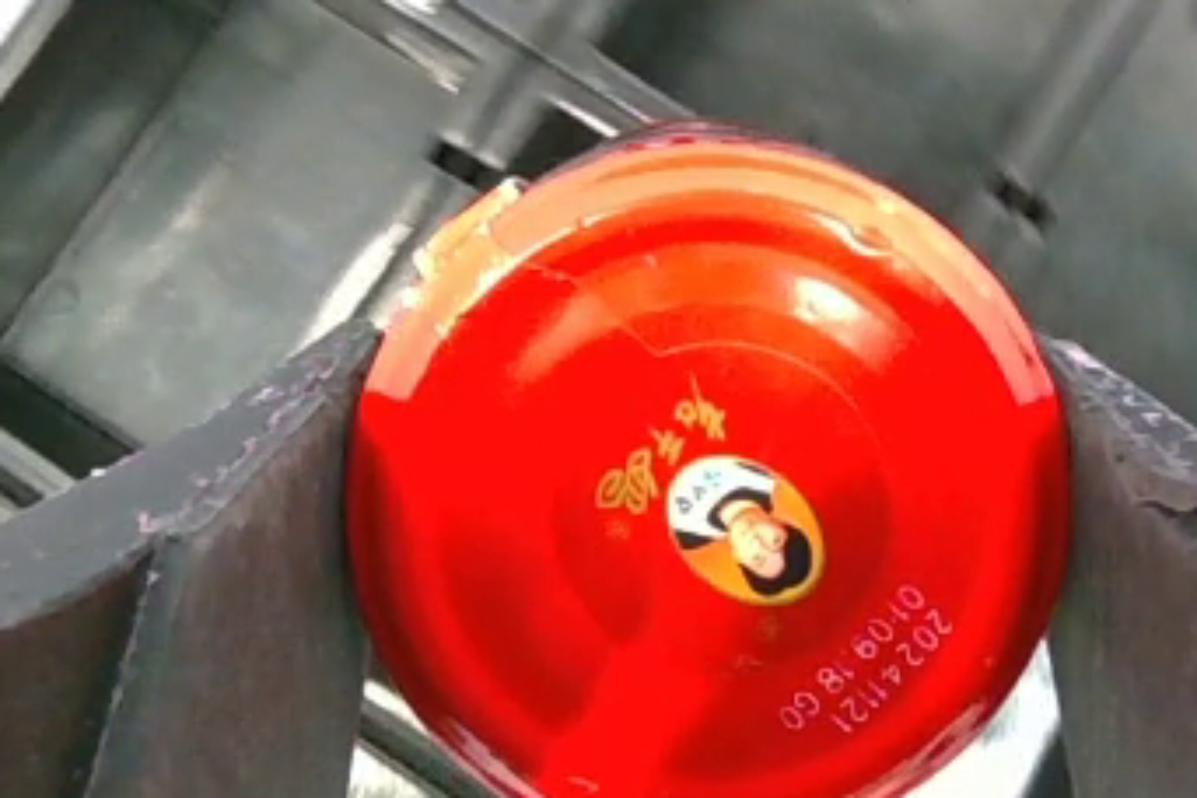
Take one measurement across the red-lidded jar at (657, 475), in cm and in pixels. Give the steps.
True size ≈ 6.4 cm
Edge pixels: (383, 350), (1032, 647)
Size in the image = sqrt((1032 - 383)^2 + (647 - 350)^2) = 714 px
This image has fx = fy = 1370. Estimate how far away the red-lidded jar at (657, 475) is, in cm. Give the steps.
Distance from the camera = focal length * true size / size in the image = 1370 * 6.4 / 714 = 12.3 cm
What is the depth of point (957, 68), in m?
0.422
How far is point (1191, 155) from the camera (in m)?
0.419
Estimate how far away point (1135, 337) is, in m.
0.408
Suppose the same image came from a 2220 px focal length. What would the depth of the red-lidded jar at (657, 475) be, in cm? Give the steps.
Distance from the camera = focal length * true size / size in the image = 2220 * 6.4 / 714 = 19.9 cm
